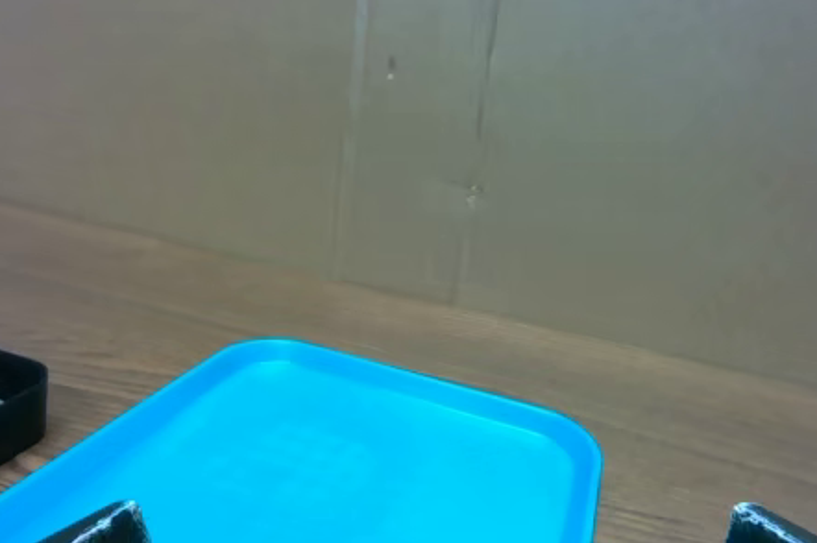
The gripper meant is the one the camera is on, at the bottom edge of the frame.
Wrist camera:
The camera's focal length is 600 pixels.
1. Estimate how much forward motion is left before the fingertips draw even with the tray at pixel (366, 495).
215 mm.
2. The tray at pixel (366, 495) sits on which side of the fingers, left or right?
Left.
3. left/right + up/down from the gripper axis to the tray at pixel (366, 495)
Left 42 mm; down 181 mm.
